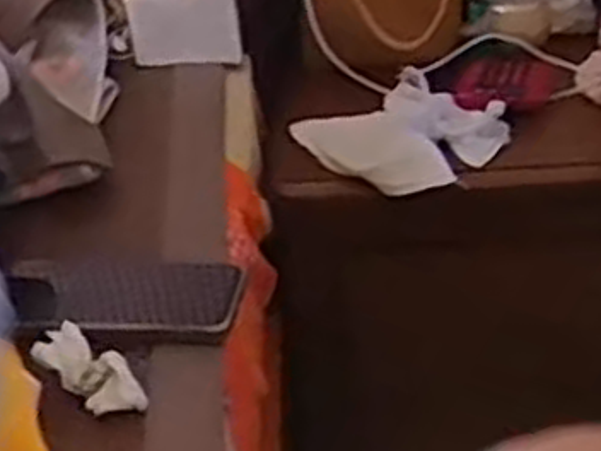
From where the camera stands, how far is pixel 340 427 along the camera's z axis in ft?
3.403

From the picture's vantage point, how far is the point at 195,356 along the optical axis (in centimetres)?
66.2

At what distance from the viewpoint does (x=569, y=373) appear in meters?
0.993

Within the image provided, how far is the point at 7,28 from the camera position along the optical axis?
1026 mm

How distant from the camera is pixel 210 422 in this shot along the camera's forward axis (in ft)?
2.049

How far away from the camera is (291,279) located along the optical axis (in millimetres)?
966

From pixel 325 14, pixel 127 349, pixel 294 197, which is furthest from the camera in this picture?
pixel 325 14

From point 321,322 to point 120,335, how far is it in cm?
33.5

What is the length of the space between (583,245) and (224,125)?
323 millimetres

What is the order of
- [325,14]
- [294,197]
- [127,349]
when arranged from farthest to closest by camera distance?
[325,14], [294,197], [127,349]

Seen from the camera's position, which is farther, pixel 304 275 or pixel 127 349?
pixel 304 275

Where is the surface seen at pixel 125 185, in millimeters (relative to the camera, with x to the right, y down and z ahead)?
(-156, -35, 1016)

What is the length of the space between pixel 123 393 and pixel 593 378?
1.687ft

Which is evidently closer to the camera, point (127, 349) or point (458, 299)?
point (127, 349)

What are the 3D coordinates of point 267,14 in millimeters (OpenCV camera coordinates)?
(-29, -185, 1003)

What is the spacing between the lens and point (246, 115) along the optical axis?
98.1 centimetres

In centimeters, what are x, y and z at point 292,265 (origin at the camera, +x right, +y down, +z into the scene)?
(-0.6, 3.4, 95.8)

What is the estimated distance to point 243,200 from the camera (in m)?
0.846

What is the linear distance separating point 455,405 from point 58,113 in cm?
44.8

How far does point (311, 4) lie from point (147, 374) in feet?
1.541

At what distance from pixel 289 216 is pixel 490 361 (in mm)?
232

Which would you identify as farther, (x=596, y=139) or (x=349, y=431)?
(x=349, y=431)

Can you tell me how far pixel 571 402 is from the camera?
1006 millimetres
